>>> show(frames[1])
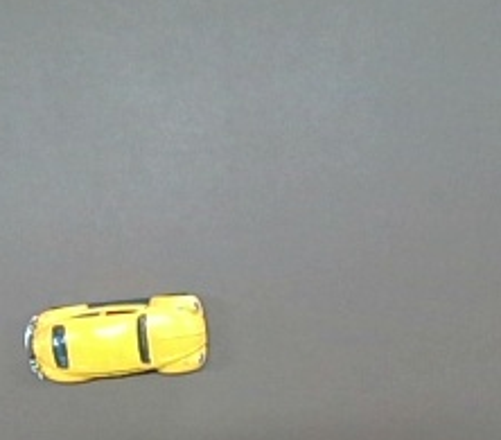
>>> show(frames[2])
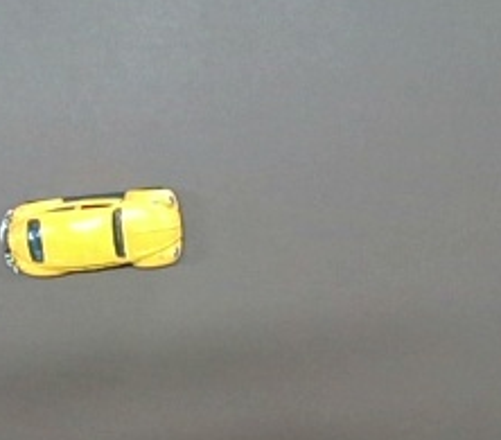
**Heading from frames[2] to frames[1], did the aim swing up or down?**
Up

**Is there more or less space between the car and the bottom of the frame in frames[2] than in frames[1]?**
More

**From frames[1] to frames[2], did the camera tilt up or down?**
Down

